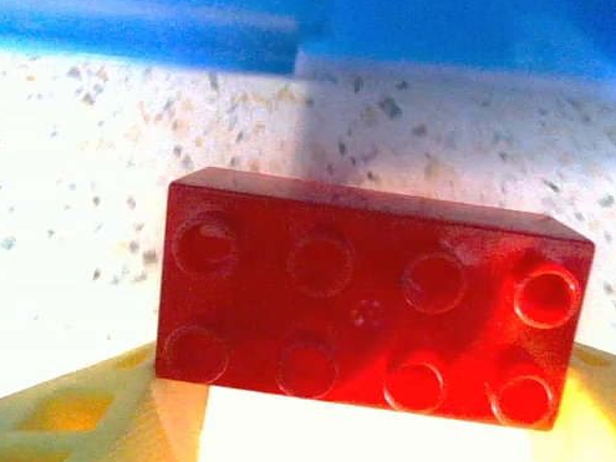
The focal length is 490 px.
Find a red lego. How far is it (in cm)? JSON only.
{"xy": [306, 289], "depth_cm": 7.0}
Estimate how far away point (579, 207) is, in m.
0.104
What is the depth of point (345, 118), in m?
0.099
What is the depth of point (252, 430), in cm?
10.8
